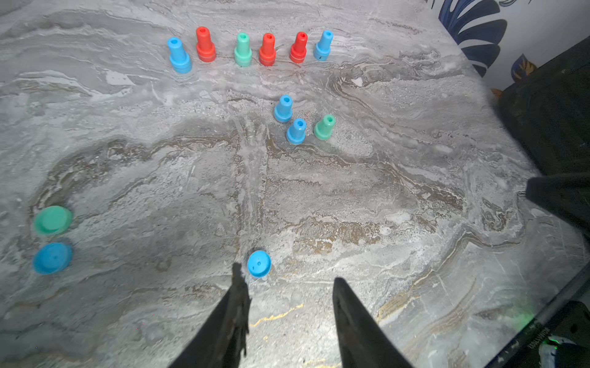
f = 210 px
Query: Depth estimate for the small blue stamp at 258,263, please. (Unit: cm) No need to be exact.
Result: approximately 23 cm
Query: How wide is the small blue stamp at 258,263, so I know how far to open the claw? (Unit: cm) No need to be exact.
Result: approximately 3 cm
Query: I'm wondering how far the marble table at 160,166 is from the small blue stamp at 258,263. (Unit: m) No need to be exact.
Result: approximately 0.16 m
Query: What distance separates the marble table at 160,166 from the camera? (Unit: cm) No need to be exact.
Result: approximately 24 cm
